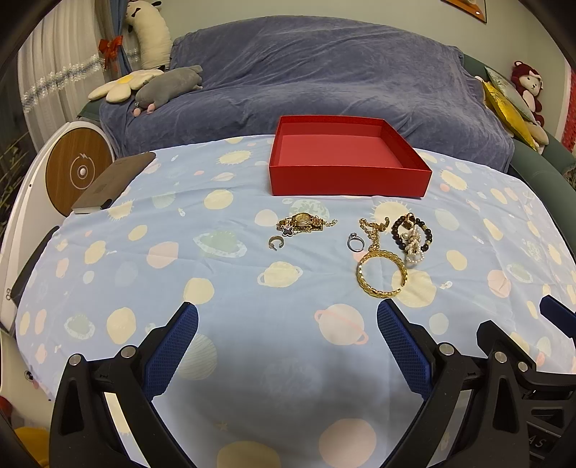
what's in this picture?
two black robot grippers reach over a table with a spotted cloth, where some jewelry lies in front of an open red box.
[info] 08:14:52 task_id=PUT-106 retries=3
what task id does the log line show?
the task id is PUT-106.
camera to the spot at pixel 317,366 distance pls
167 mm.
How far into the scene is the spot at pixel 258,170, counting from the camera?
369 mm.
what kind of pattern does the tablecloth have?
scattered round polka dots
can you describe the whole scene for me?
a table covered with a light blue cloth has a red box, a few rings, bracelets and other jewelry, and a dark flat case on it. behind it is a sofa draped with a greyish purple cover, with stuffed toys and cushions on it. black gripper arms come in from the bottom and right of the view.
Where along the depth axis is the tabletop located at 230,288, counting from the camera?
221 mm.
